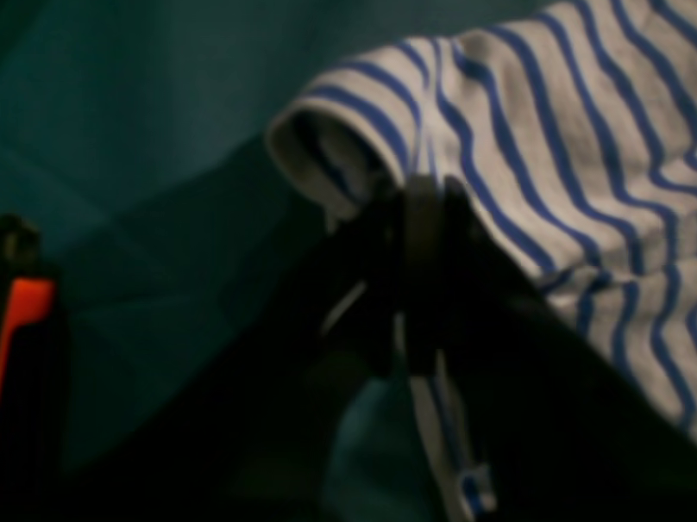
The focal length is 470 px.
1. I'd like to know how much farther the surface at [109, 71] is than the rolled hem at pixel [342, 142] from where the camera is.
1 inch
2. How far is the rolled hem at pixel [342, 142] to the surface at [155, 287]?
3 inches
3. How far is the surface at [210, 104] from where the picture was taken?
6 inches
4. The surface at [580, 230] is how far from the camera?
6 inches
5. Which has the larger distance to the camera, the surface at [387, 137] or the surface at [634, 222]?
the surface at [634, 222]
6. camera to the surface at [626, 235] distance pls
6 inches
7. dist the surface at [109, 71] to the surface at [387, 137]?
4 inches
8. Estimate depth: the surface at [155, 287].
7 inches
